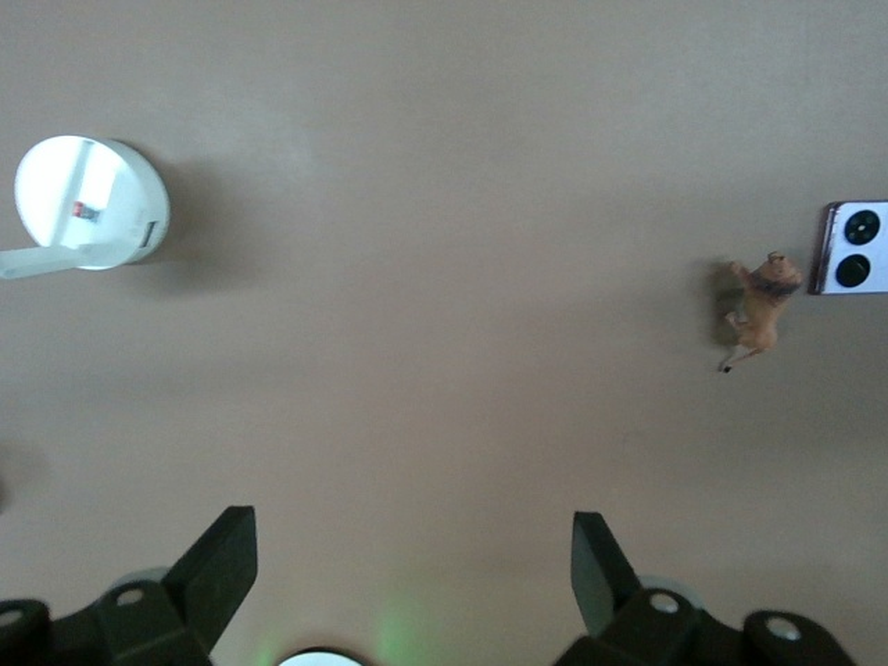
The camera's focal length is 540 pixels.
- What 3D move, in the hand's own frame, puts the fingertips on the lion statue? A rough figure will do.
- 286 millimetres right, 61 millimetres up and 322 millimetres forward to reach the lion statue.
